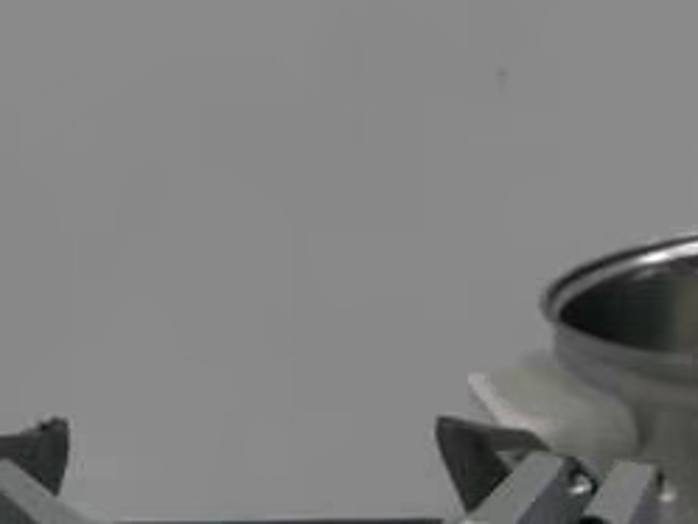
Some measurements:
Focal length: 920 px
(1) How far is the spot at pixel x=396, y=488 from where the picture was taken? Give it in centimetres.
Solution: 71.8
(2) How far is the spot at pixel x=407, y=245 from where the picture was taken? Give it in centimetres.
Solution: 68.5
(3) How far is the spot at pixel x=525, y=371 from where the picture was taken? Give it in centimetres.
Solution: 41.6
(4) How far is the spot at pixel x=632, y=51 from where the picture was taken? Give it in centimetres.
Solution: 67.3
